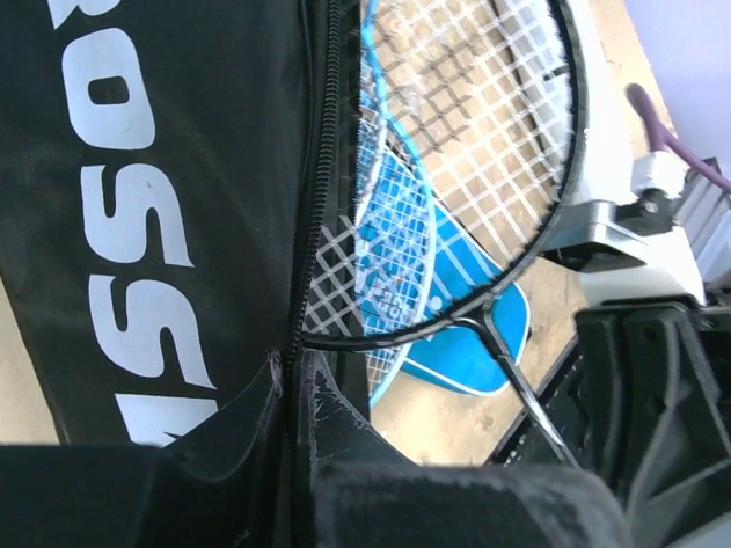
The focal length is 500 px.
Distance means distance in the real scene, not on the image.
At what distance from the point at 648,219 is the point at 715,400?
0.299ft

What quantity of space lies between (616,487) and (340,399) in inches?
7.70

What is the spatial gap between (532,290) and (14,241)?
40.3 centimetres

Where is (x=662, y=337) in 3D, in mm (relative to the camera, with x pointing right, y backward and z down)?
(137, -241, 30)

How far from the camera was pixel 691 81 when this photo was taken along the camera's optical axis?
0.605m

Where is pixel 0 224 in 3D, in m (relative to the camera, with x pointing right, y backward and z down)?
(-0.165, -0.212, -0.023)

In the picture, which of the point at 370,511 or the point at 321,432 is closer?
the point at 370,511

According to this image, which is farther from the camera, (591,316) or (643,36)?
(643,36)

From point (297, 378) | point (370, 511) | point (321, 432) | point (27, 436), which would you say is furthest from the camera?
point (27, 436)

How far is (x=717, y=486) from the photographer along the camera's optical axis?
0.251m

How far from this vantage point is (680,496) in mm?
249

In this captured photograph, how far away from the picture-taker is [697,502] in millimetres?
250

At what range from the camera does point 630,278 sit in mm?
265

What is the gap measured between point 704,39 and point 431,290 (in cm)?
46.2

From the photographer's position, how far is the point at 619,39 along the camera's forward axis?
56.4 centimetres

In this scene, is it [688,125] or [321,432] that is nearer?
[321,432]

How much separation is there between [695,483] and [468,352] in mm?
168

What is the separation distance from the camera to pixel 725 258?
672 mm

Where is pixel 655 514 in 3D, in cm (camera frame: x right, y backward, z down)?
(13.5, -24.1, 11.3)

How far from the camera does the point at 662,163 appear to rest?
255 mm

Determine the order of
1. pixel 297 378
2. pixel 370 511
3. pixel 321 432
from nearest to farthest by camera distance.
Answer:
pixel 370 511 → pixel 321 432 → pixel 297 378

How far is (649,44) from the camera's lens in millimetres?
601

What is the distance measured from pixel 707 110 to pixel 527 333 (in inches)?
16.00
